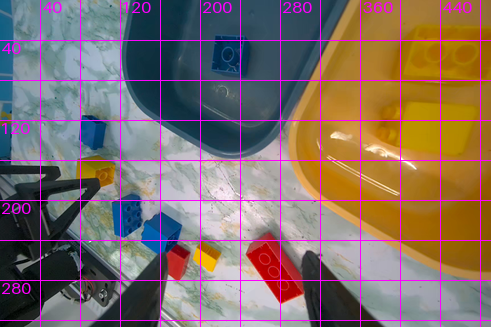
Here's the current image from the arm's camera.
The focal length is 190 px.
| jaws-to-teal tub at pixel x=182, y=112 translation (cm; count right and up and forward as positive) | (-5.3, +3.1, +14.8) |
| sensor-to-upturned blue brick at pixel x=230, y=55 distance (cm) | 19.7 |
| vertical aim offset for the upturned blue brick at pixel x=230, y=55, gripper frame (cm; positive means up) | +8.4 |
